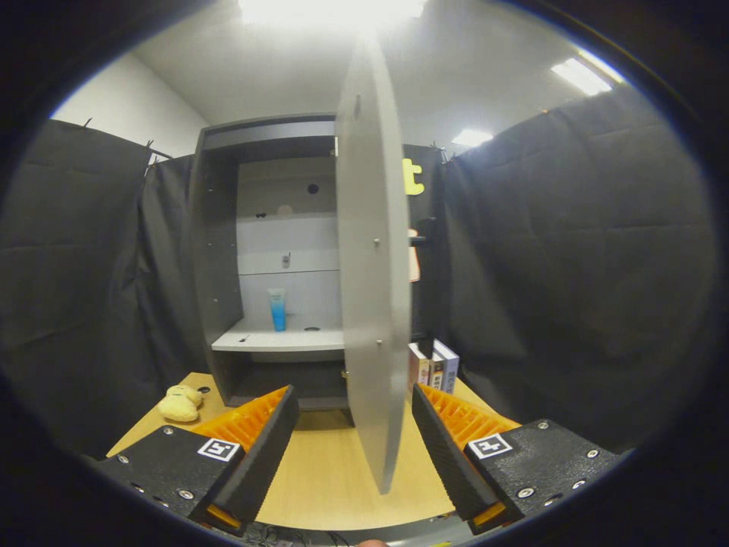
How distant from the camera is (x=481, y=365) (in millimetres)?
1089

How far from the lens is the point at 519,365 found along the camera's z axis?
87.7cm

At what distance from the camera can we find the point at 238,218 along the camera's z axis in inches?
29.19

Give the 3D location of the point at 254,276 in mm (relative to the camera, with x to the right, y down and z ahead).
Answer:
(-359, 7, 756)

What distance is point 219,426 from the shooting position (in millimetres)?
79

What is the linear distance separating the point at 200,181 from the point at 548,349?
1307 mm

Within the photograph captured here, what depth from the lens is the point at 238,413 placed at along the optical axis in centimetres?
9.5

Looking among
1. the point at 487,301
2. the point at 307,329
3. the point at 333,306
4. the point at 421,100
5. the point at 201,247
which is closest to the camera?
the point at 201,247

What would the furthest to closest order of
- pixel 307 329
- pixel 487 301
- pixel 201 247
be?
1. pixel 487 301
2. pixel 307 329
3. pixel 201 247

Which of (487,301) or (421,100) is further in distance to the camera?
(421,100)

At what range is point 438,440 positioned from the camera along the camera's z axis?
8.5cm

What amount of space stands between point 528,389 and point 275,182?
1.38 meters

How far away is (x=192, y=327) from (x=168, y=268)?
1.127 feet

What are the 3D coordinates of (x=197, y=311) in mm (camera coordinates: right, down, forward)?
(-380, 96, 468)

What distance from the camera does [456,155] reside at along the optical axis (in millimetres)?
1209

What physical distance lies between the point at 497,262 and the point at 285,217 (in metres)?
0.91

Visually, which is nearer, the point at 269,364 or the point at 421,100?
the point at 269,364

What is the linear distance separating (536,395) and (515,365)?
205 mm

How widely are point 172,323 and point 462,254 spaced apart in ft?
4.91

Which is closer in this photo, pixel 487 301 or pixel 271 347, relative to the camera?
pixel 271 347

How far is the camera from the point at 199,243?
19.19 inches

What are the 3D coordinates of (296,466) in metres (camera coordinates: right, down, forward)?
(-0.163, 0.536, 0.409)

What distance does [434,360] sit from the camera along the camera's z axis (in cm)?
60.3
